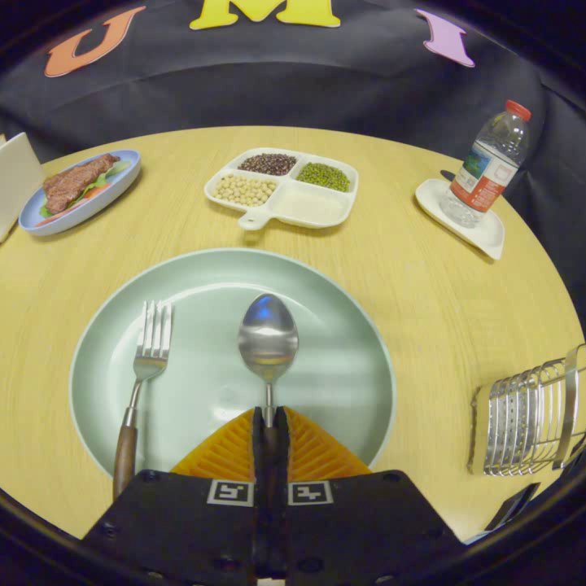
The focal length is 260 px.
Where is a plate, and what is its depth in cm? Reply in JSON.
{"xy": [335, 387], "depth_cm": 15.2}
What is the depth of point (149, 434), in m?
0.127
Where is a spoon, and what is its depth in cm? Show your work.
Location: (267, 338)
Opposite edges: (240, 351), (288, 366)
Apparent size = sqrt((288 - 240)^2 + (366 - 351)^2) = 50 px
True size: about 3.2 cm
Distance = focal length * true size / apparent size = 260 * 3.2 / 50 = 16.6 cm
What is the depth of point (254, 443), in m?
0.100
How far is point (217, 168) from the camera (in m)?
0.309
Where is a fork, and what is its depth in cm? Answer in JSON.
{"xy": [155, 334], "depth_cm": 16.3}
